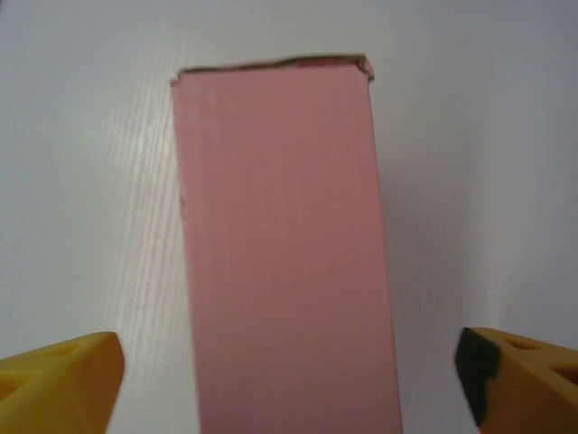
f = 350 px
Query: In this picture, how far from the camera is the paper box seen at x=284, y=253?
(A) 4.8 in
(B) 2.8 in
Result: B
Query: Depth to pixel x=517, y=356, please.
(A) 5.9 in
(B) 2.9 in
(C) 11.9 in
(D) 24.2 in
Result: B
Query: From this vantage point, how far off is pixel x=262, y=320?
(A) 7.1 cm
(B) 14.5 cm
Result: A
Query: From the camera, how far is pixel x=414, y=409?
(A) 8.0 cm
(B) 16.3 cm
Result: B
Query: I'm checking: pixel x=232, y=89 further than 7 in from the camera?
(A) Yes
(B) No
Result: B
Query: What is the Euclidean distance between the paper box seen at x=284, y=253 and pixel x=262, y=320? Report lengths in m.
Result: 0.014 m
